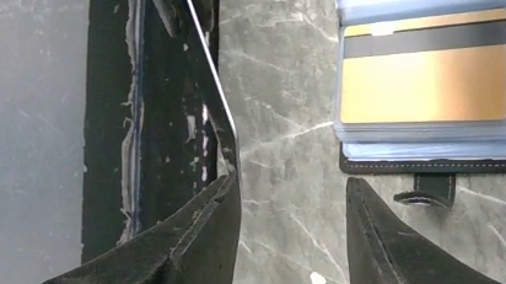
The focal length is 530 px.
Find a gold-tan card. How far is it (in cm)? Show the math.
Pixel: (425, 64)
Edges: (423, 18), (425, 121)
Apparent size = √((425 - 423)² + (121 - 18)²) = 103 px
True size ≈ 5.3 cm
Depth = focal length · true size / apparent size = 530 · 5.3 / 103 = 27.3 cm
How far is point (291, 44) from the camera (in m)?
0.327
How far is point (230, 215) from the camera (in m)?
0.131
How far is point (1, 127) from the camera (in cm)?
45.9
